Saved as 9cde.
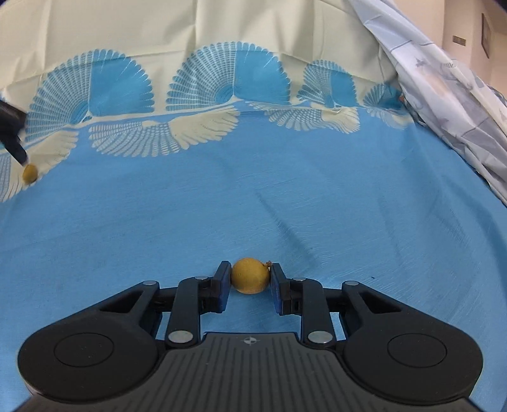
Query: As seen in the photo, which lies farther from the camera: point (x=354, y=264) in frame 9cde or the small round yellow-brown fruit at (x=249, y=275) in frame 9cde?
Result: point (x=354, y=264) in frame 9cde
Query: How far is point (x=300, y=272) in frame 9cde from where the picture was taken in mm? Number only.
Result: 155
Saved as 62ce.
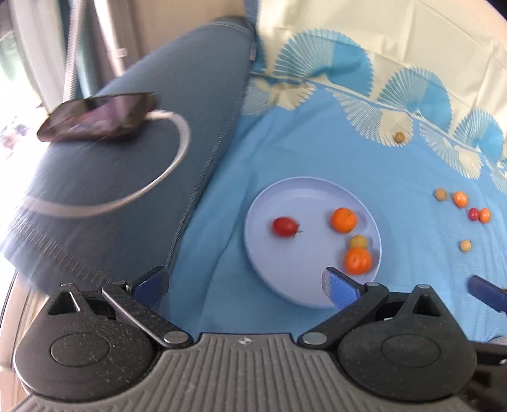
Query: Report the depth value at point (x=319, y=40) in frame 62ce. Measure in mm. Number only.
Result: 427
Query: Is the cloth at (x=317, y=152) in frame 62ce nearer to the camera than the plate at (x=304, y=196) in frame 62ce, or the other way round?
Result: plate
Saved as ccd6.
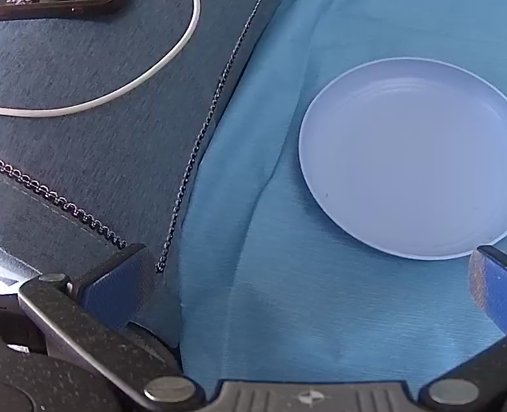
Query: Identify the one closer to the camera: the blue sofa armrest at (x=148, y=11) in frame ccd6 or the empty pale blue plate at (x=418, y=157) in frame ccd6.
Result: blue sofa armrest
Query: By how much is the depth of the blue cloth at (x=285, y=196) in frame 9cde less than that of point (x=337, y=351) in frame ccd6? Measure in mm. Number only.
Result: 92
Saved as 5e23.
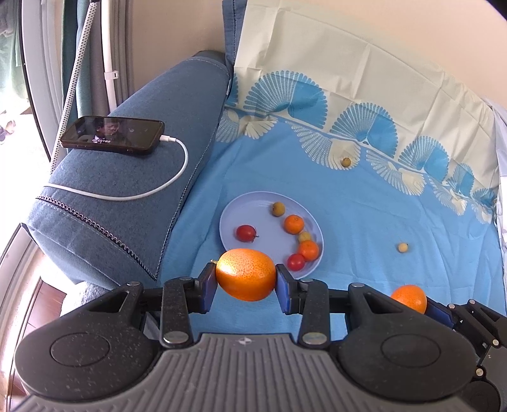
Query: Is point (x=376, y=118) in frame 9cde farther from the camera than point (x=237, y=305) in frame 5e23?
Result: Yes.
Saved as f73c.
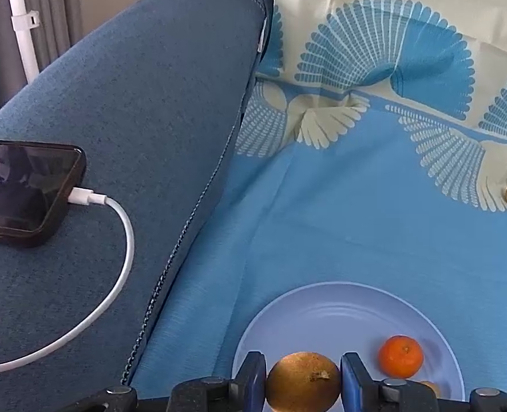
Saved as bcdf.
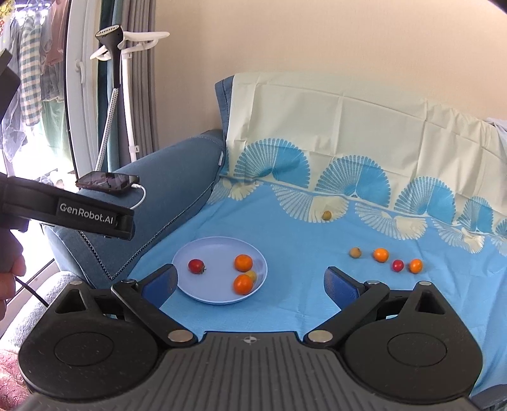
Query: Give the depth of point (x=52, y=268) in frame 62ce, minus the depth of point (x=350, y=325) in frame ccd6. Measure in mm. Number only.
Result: -192
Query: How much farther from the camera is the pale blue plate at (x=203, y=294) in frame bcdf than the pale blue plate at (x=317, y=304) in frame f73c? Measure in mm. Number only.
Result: 57
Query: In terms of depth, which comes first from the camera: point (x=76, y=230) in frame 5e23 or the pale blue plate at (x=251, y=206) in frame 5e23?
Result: point (x=76, y=230) in frame 5e23
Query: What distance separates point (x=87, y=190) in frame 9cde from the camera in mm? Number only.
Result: 218
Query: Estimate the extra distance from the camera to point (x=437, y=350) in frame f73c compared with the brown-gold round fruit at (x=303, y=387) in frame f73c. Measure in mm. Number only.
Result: 204
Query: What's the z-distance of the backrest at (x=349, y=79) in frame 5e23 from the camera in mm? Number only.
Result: 584
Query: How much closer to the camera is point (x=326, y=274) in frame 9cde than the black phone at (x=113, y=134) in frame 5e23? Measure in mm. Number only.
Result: 123
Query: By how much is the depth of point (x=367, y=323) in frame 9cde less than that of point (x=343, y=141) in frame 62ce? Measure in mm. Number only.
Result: 365
